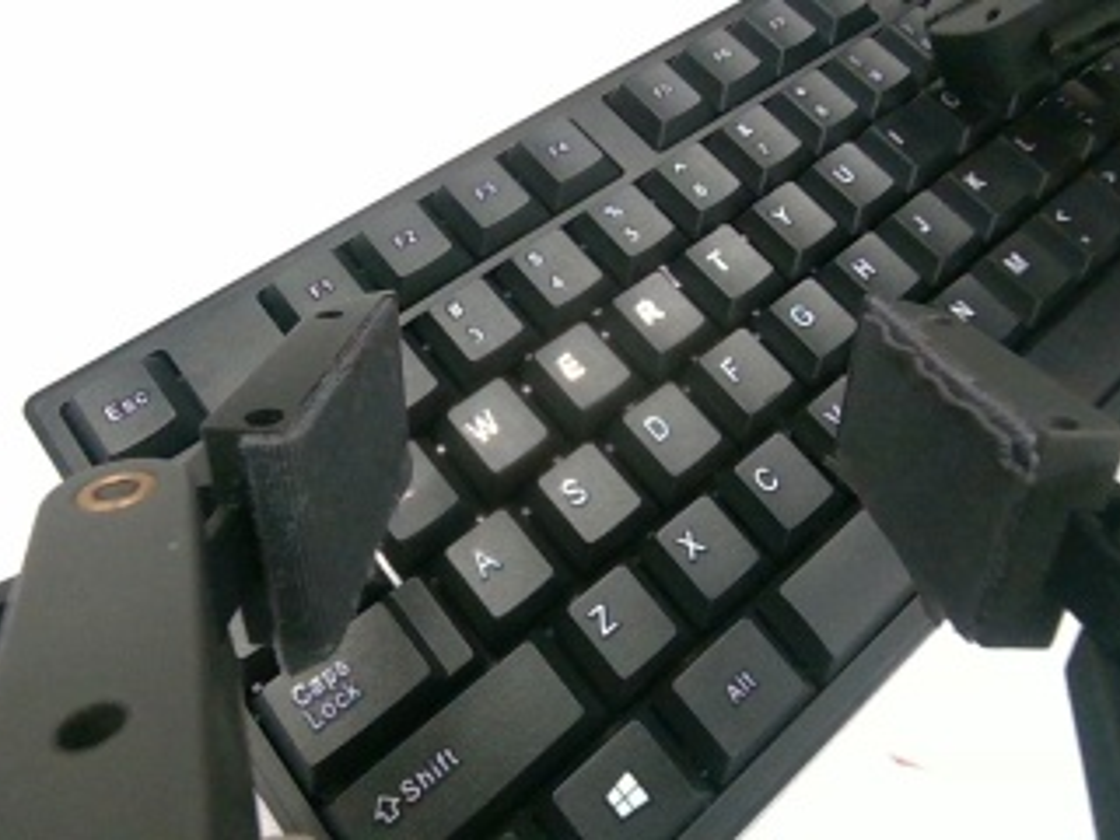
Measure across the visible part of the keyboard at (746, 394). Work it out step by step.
True span: about 13.0 cm
Edges: (578, 96), (898, 663)
Apparent span = sqrt((898 - 578)^2 + (663 - 96)^2) = 651 px
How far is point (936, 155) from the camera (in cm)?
16.6
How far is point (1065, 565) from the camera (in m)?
0.073
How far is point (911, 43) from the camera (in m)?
0.180
